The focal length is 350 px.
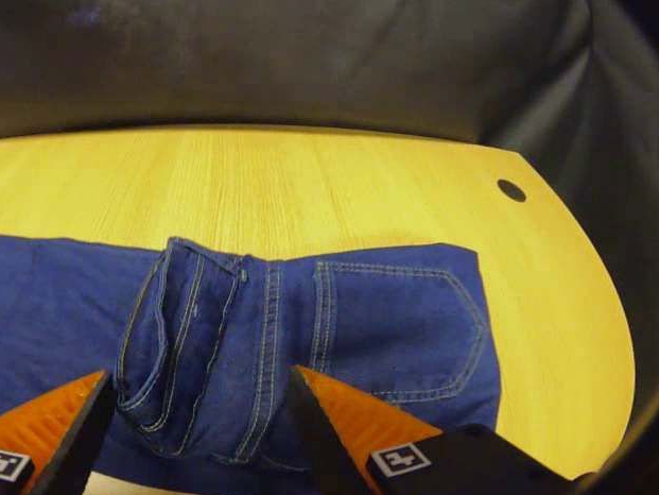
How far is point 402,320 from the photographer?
0.220m

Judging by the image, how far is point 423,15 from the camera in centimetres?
37.1

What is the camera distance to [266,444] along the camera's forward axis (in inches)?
6.30

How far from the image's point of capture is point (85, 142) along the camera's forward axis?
0.384 metres

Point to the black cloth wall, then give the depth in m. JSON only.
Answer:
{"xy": [202, 37], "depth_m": 0.333}

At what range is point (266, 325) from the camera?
20.8 centimetres

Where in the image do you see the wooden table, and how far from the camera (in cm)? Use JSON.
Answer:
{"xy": [265, 175], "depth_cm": 40.0}

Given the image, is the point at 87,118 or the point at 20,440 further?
the point at 87,118

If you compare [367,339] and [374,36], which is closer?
[367,339]

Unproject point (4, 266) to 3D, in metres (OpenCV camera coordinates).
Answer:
(-0.285, 0.023, 0.201)

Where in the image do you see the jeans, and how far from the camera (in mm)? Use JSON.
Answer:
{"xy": [202, 345], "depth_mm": 177}

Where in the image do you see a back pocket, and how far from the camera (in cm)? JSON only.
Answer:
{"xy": [403, 324], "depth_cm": 21.7}

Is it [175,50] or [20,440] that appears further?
[175,50]

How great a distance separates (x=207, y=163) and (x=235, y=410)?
0.343m

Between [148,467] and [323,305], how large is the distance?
0.541 ft

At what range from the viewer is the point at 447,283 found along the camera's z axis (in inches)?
9.59

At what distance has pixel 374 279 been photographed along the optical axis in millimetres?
241

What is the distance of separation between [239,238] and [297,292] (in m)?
0.121

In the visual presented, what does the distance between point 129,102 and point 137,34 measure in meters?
0.120

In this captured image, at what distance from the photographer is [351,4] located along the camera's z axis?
0.343 meters

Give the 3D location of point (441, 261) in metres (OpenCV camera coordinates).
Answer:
(0.091, 0.013, 0.261)
